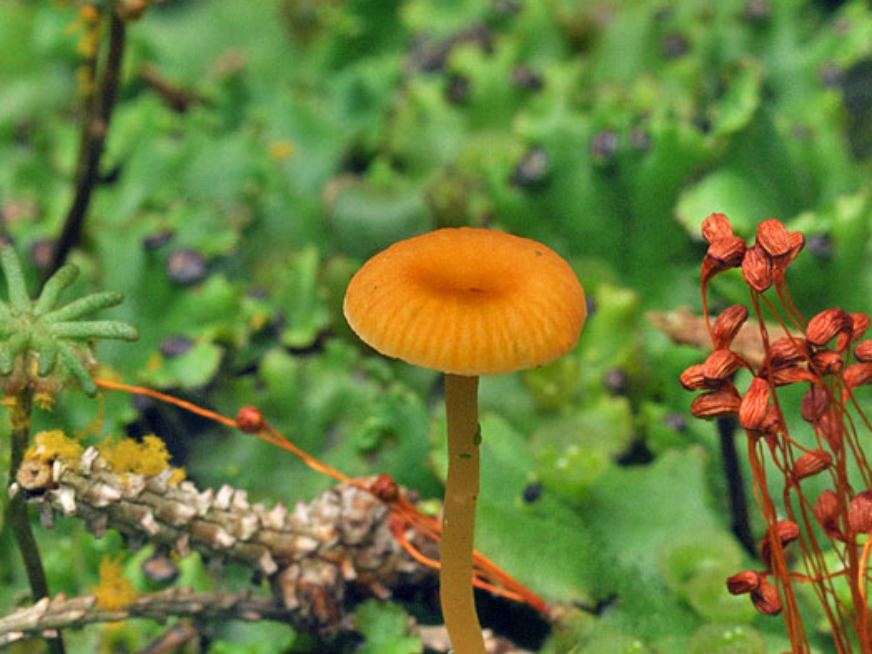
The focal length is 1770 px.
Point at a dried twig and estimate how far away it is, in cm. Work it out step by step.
Position in the image: (237, 531)
Edge pixels: (17, 475), (430, 581)
Apparent size = √((430 − 17)² + (581 − 475)²) = 426 px
Physical size ≈ 3.2 cm
Distance = focal length × physical size / apparent size = 1770 × 3.2 / 426 = 13.3 cm
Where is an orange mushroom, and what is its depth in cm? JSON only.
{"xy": [470, 341], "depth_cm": 10.5}
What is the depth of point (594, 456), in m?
0.145
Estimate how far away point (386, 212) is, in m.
0.169
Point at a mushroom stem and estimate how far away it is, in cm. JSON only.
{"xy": [465, 588], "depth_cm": 11.8}
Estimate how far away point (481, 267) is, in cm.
11.1
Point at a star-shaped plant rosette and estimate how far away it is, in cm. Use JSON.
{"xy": [27, 330], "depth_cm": 12.0}
